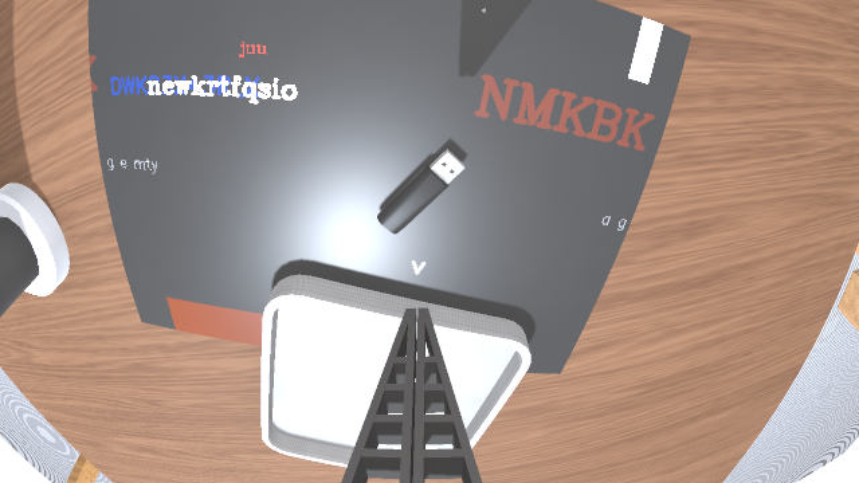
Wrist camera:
Still short of the plug after the jaws advance 200 mm straight ahead? (yes/no)
Answer:
no
If the gripper moves 60 mm in the direction it points, is it still short of the tray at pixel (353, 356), or not? (yes/no)
Answer:
yes
Please estimate the fingertips' distance from point (406, 156). (in millimetres) Leave out the unit.
Answer:
97
How big is the sideways gap from the hand to the tray, and which way? (in millimetres) Leave out the unit. Positive means right.
Answer:
-47
Point (207, 87), left of the hand or right of it?
Answer:
left
Operator check: point (772, 305) left or right of TCP?
Answer:
right
